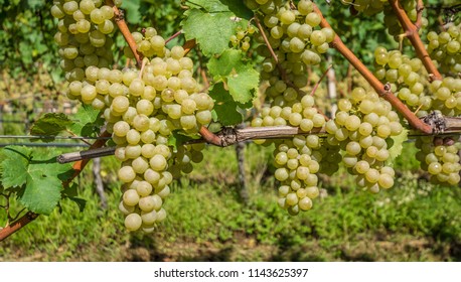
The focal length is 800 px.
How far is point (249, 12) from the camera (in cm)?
82.4
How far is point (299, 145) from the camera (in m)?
0.860
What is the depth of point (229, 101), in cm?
83.6
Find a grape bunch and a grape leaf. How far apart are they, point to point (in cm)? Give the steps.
Grape bunch: at (153, 131), depth ~ 74.7 cm
Grape leaf: at (209, 29), depth ~ 80.5 cm
Difference across the image ~ 11.6 cm
Depth difference = 80.5 - 74.7 = 5.8 cm
Total distance = sqrt(difference across the image**2 + depth difference**2) = sqrt(11.6**2 + 5.8**2) = 13.0 cm
